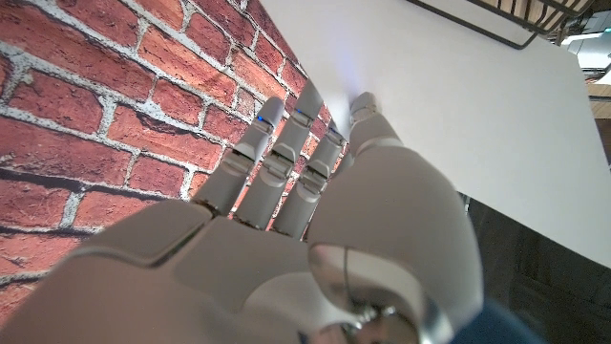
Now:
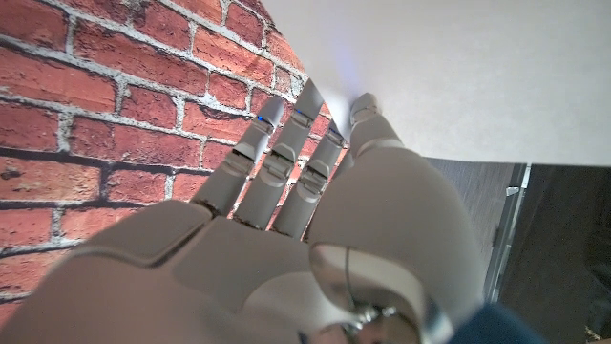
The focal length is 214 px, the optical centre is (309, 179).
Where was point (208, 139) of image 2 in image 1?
[142, 154]
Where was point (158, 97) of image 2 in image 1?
[76, 93]
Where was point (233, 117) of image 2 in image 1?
[180, 131]
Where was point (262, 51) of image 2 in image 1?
[225, 68]
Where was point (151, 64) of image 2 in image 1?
[74, 52]
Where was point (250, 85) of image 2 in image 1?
[207, 101]
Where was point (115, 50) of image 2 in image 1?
[20, 23]
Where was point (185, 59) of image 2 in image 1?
[127, 57]
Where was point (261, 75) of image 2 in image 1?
[221, 92]
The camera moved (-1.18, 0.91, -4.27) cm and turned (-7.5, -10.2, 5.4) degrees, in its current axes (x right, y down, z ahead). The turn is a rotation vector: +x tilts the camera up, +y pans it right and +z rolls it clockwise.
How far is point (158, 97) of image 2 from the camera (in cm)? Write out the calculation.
Match in image 1: (76, 93)
Lens distortion: small, but non-square pixels can throw off triangulation
Estimated depth ≈ 39.7 cm
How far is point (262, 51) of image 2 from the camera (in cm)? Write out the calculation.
Match in image 1: (225, 68)
Lens distortion: small, but non-square pixels can throw off triangulation
Estimated depth ≈ 51.2 cm
